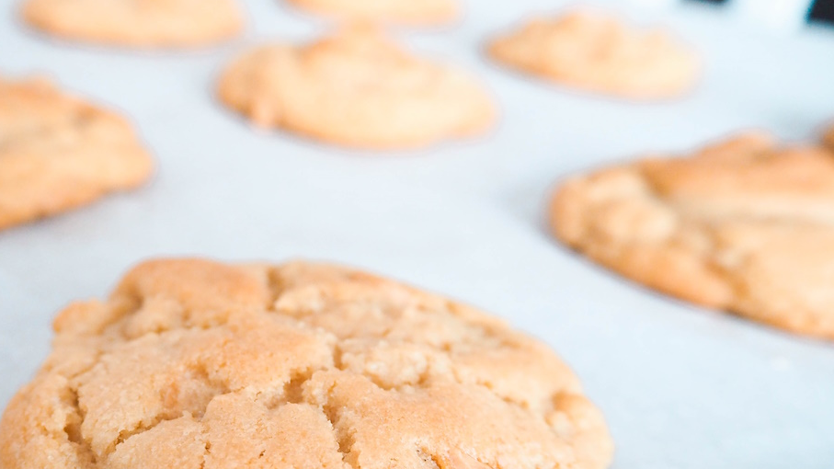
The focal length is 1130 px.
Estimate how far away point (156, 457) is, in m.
0.15
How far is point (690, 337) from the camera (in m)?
0.21
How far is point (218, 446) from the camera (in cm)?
14.7
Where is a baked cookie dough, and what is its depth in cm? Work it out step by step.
Position in the image: (299, 436)
Opposite edges: (3, 418), (608, 453)
Size in pixels = √((608 - 3)² + (453 - 418)²) = 606 px
Real size ≈ 8.2 cm
Depth = focal length · real size / size in pixels = 1130 · 8.2 / 606 = 15.3 cm
